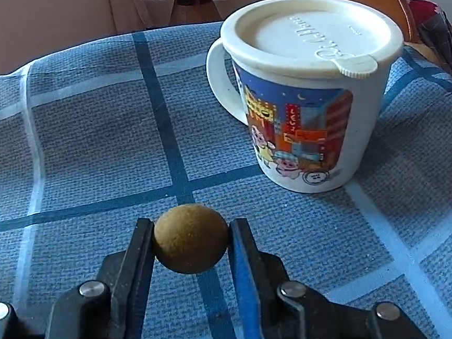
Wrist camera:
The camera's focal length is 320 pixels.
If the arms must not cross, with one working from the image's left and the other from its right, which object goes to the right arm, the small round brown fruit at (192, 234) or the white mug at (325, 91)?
The white mug.
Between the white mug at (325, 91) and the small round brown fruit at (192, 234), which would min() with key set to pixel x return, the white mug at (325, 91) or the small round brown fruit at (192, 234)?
The small round brown fruit.
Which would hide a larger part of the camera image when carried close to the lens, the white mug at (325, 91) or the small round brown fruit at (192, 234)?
The white mug.
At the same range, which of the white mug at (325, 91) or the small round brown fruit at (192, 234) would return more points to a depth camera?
The white mug.
